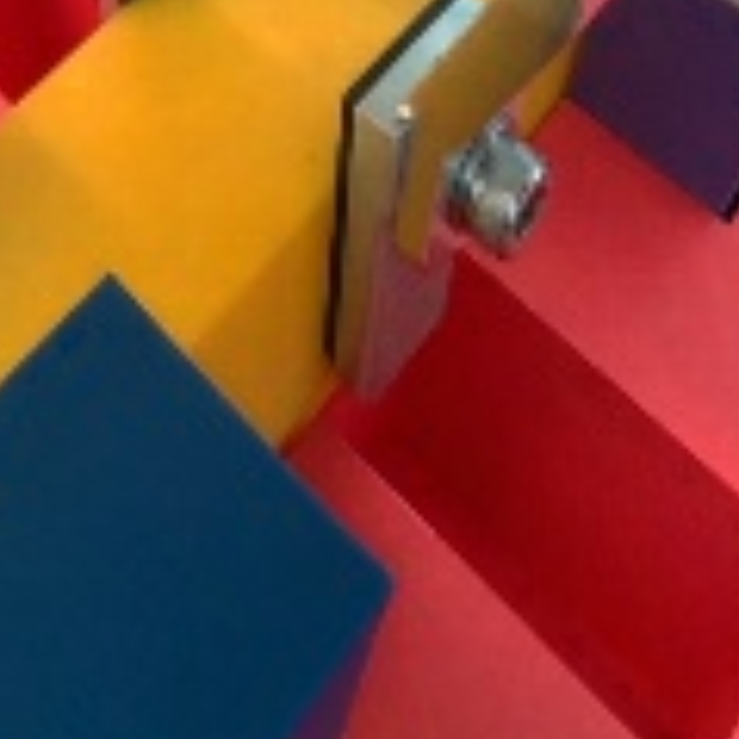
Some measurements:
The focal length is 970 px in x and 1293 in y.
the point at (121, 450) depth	7.1 centimetres
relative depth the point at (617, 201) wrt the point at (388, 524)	3.4 centimetres
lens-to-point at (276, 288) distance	11.6 centimetres
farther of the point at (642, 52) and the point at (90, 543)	the point at (642, 52)
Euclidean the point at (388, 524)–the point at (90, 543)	7.1 centimetres
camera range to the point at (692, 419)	15.1 centimetres
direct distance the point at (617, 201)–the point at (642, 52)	1.8 centimetres
